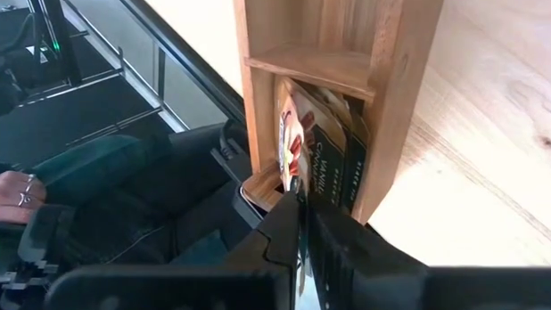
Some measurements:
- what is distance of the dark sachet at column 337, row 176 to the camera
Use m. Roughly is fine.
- About 0.13 m from the camera.
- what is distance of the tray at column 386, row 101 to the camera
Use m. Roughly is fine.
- About 0.11 m from the camera.
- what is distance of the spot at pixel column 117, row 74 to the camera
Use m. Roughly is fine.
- About 2.30 m from the camera.
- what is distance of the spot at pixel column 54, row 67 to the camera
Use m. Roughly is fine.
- About 0.48 m from the camera.
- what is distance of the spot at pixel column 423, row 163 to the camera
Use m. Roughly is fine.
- About 0.16 m from the camera.
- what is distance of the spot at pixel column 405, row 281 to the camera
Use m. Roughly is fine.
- About 0.04 m from the camera.
